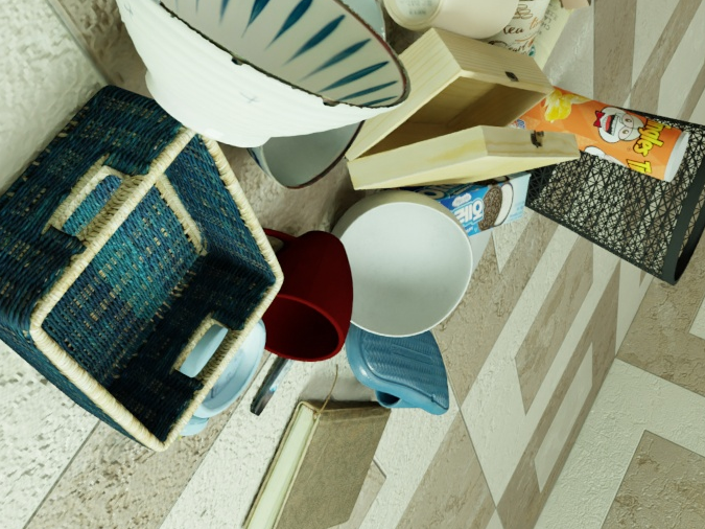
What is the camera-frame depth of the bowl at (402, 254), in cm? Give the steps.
Opposite edges: (402, 189), (402, 337)
Actual size parallel to the image plane ≈ 13.4 cm
Size in pixels = 337 - 189 = 148 px
Focal length ≈ 960 px
Depth = focal length · actual size / size in pixels = 960 · 13.4 / 148 = 86.9 cm
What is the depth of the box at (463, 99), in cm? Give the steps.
Opposite edges: (346, 152), (579, 152)
Actual size parallel to the image plane ≈ 20.8 cm
Size in pixels = 579 - 346 = 233 px
Depth = focal length · actual size / size in pixels = 960 · 20.8 / 233 = 85.7 cm
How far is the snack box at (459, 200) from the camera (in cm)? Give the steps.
Opposite edges: (406, 190), (530, 174)
Actual size parallel to the image plane ≈ 13.2 cm
Size in pixels = √((530 - 406)² + (190 - 174)²) = 125 px
Depth = focal length · actual size / size in pixels = 960 · 13.2 / 125 = 101.4 cm
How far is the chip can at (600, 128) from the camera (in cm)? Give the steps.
Opposite edges: (533, 105), (682, 159)
Actual size parallel to the image plane ≈ 19.1 cm
Size in pixels = √((682 - 533)² + (159 - 105)²) = 158 px
Depth = focal length · actual size / size in pixels = 960 · 19.1 / 158 = 116.1 cm
